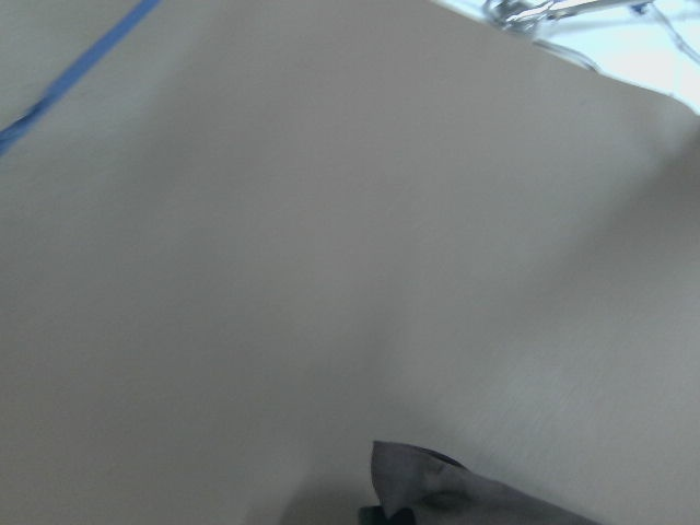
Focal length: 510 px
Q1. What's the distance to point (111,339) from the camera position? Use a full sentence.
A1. The estimated depth of point (111,339) from the camera is 0.225 metres.

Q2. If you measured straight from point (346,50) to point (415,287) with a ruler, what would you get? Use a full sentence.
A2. The estimated distance from point (415,287) to point (346,50) is 0.163 metres.

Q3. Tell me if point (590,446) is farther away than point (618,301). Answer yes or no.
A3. No

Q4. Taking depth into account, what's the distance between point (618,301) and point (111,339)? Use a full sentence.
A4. The segment joining point (618,301) and point (111,339) has a length of 0.254 metres.

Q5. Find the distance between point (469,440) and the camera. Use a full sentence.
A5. The distance between the camera and point (469,440) comes out to 0.229 metres.

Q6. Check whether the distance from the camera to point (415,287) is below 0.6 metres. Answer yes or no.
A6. Yes

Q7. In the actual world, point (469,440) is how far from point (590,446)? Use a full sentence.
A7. Between point (469,440) and point (590,446), the distance is 0.058 metres.

